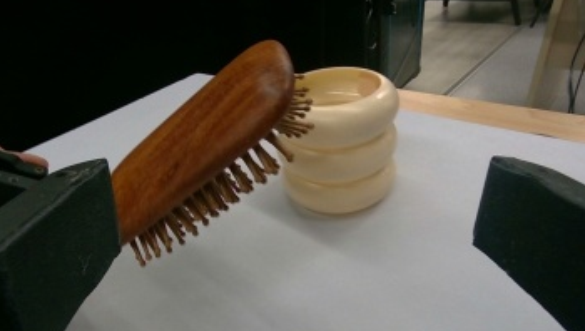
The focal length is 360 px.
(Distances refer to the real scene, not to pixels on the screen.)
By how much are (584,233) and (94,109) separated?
1.362 m

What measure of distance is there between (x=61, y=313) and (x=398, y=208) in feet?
0.930

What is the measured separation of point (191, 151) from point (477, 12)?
3.872m

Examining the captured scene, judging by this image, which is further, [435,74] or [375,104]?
[435,74]

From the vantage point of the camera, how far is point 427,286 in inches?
9.66

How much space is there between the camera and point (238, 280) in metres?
0.268

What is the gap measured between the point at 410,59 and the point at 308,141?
6.579 ft

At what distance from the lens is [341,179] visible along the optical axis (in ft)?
0.942

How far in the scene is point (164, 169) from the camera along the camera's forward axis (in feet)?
0.493

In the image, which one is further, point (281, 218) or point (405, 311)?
point (281, 218)

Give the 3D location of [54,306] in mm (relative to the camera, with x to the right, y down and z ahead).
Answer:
(-43, 26, 62)

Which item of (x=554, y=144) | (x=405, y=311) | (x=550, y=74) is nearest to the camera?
(x=405, y=311)

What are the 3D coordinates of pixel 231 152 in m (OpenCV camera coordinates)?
(-0.025, -0.005, 0.144)

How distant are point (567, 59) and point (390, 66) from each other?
0.687 m

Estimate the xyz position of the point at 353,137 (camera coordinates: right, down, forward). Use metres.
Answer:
(0.044, -0.020, 0.267)

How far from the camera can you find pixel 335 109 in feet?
0.864

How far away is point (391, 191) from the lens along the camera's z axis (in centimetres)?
33.3

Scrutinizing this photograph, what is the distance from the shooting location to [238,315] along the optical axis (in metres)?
0.243

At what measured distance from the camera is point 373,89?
0.306m

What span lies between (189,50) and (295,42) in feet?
1.366

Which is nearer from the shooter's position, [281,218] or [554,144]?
[281,218]

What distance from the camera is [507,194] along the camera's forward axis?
85 millimetres

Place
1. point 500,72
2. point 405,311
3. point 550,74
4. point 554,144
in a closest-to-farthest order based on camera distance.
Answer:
point 405,311 → point 554,144 → point 550,74 → point 500,72
